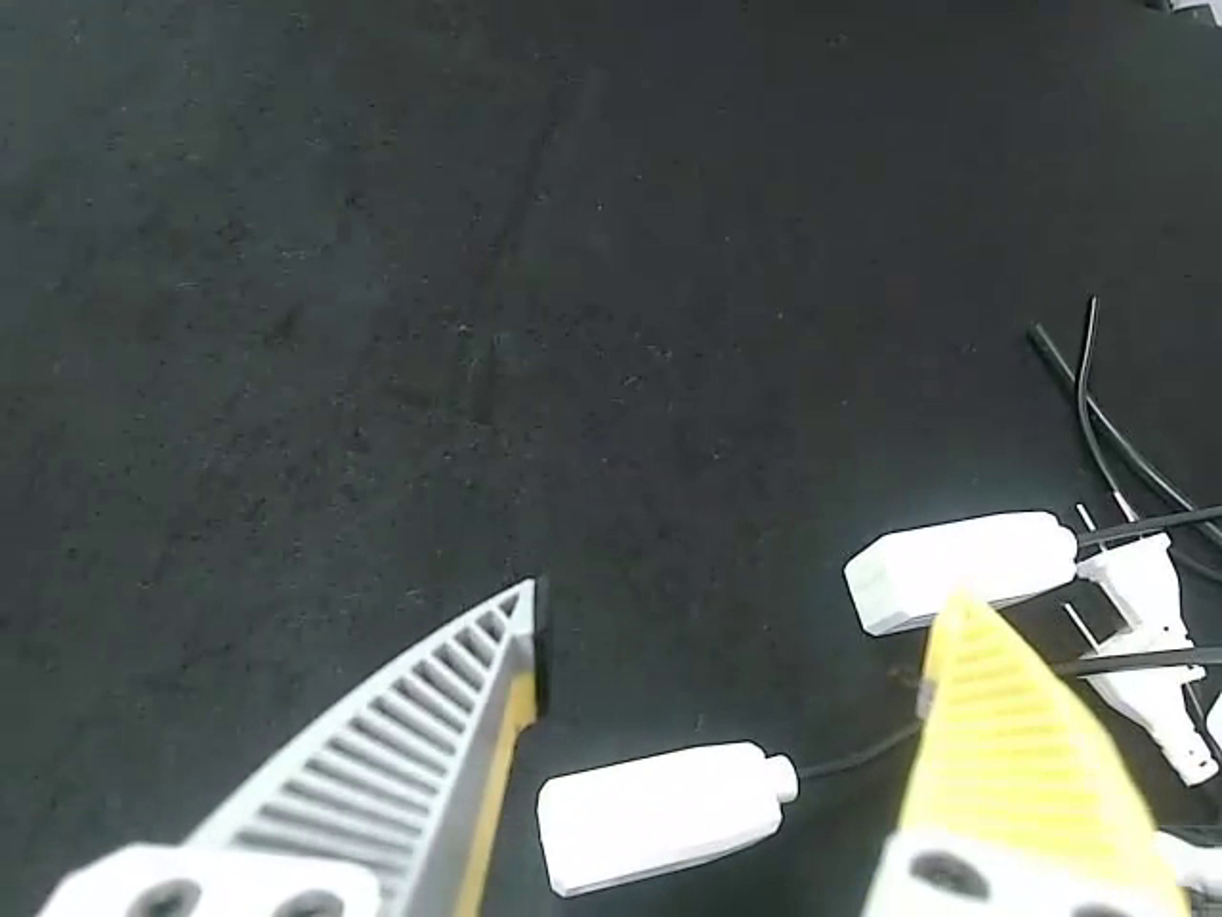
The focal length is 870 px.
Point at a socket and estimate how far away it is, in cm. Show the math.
Pixel: (667, 816)
Edges: (541, 842), (797, 780)
Apparent size = sqrt((797 - 541)^2 + (842 - 780)^2) = 263 px
Real size: about 5.7 cm
Depth = focal length * real size / apparent size = 870 * 5.7 / 263 = 18.9 cm
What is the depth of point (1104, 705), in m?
0.222
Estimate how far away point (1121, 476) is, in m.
0.252
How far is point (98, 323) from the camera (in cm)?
24.0
